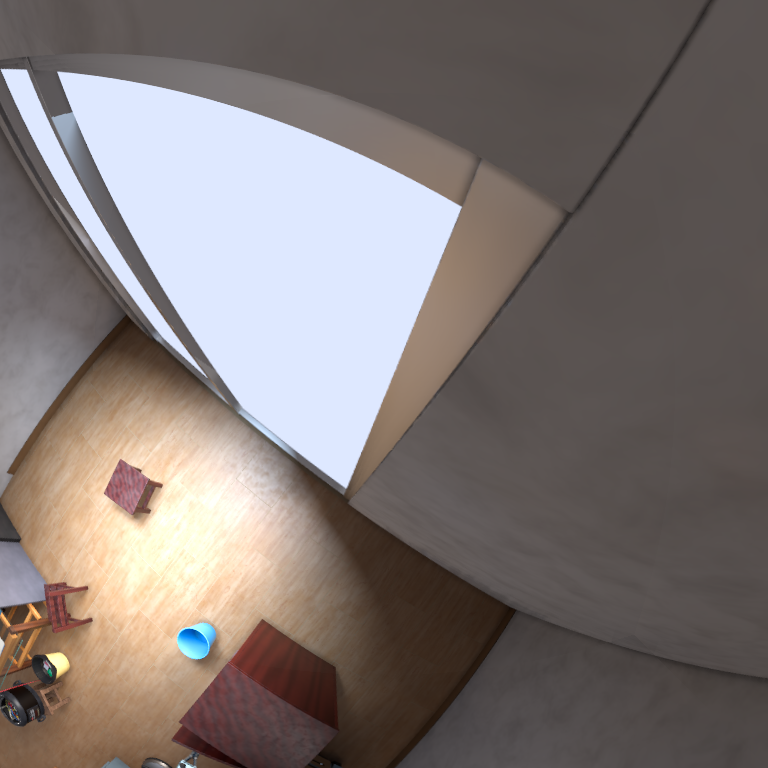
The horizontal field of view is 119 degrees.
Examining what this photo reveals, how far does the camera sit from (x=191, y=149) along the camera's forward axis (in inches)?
14.14

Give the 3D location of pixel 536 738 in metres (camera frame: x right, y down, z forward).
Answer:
(0.684, 1.590, 1.012)

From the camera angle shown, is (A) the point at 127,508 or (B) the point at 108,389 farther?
(B) the point at 108,389

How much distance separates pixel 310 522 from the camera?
217.7 centimetres

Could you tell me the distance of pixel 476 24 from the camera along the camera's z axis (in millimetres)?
83

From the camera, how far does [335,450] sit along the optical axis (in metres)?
1.35

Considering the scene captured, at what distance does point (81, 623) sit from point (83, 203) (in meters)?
2.51

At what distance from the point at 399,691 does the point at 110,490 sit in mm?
2237

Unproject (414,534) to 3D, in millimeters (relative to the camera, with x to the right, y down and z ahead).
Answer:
(125, 616, 1430)

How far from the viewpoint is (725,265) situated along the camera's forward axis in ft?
0.31

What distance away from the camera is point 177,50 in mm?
148

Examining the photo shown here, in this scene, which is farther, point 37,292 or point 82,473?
point 82,473

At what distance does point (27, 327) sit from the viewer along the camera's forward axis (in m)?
1.56

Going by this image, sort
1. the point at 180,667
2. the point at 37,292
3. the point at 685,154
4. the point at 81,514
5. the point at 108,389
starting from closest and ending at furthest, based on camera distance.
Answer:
the point at 685,154 → the point at 37,292 → the point at 180,667 → the point at 81,514 → the point at 108,389

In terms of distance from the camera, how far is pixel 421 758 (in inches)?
56.68

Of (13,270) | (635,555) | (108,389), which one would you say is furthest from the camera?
(108,389)

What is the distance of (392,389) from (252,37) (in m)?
0.37

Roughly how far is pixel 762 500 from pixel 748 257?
0.19m

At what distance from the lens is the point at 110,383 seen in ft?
7.48

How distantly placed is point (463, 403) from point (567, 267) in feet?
0.59

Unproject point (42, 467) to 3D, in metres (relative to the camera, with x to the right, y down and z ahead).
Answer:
(-2.640, 0.646, 1.948)

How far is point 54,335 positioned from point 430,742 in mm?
3638

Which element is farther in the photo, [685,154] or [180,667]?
[180,667]
